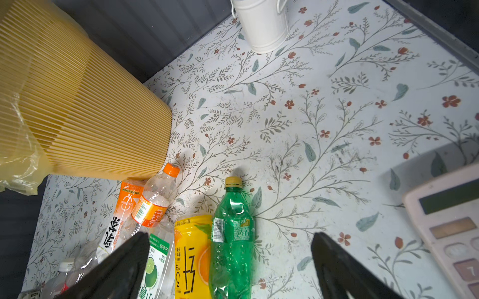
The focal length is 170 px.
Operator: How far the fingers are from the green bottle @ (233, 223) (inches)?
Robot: About 6.9 in
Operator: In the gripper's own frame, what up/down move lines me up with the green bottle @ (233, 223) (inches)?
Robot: Down by 5.1 in
